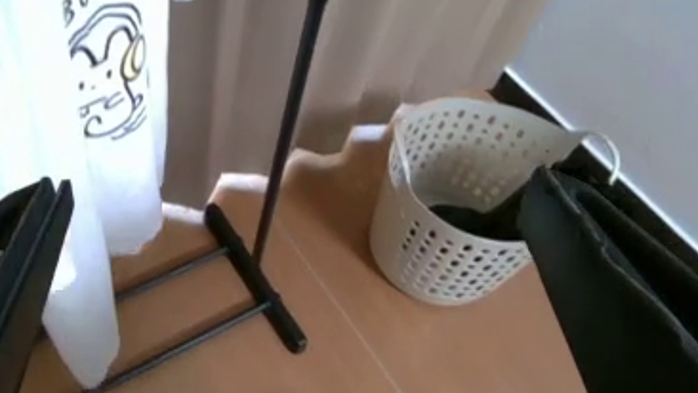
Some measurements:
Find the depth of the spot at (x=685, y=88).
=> I'd estimate 1.54 meters.
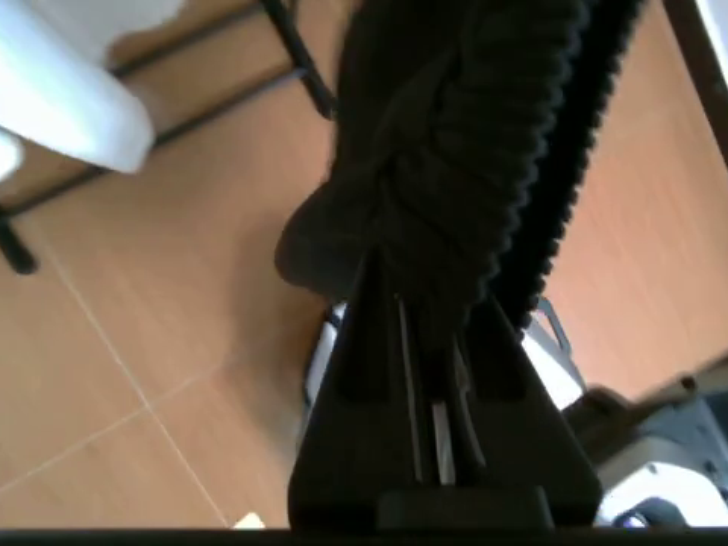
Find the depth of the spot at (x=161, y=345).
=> I'd estimate 1.17 meters.
